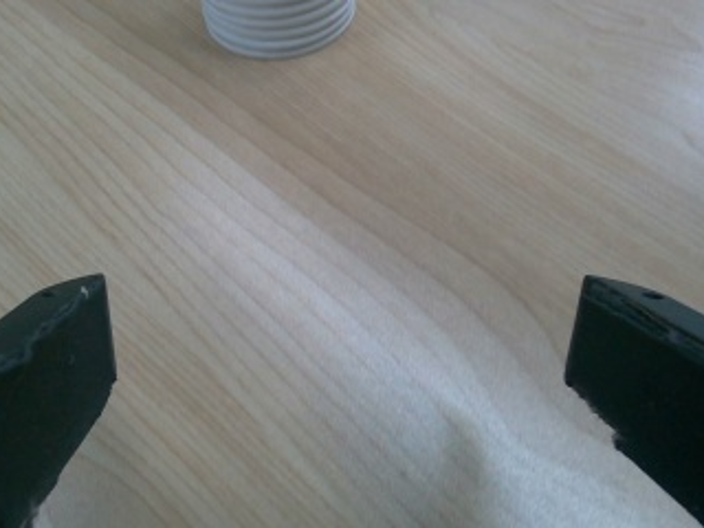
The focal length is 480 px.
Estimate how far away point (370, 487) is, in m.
0.128
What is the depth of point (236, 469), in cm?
13.2
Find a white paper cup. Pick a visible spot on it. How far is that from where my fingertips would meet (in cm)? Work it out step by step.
Where the fingertips would meet: at (334, 291), depth: about 11.2 cm
White paper cup: at (262, 27), depth: about 20.2 cm
Ahead = object depth - fingertip depth = 20.2 - 11.2 = 9.0 cm
Right of the fingertips: about -2.3 cm
Down from the fingertips: about -10.6 cm
Total distance = sqrt(ahead^2 + right^2 + down^2) = sqrt(9.0^2 + (-2.3)^2 + (-10.6)^2) = 14.1 cm
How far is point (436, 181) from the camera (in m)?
0.174
